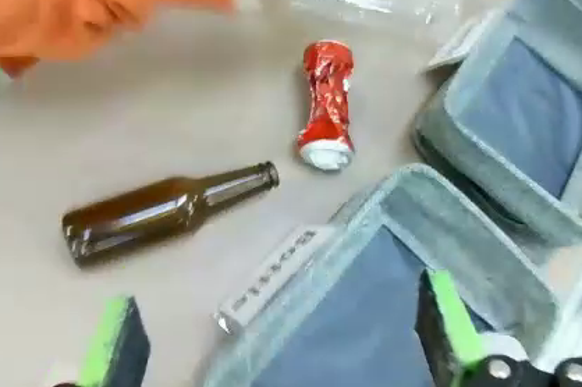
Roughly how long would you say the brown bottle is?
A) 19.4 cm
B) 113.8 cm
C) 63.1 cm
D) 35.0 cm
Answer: A
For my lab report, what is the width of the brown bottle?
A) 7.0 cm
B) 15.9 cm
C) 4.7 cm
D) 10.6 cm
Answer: C
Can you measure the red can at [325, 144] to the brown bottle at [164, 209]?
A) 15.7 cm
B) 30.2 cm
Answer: A
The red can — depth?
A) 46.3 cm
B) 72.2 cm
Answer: A
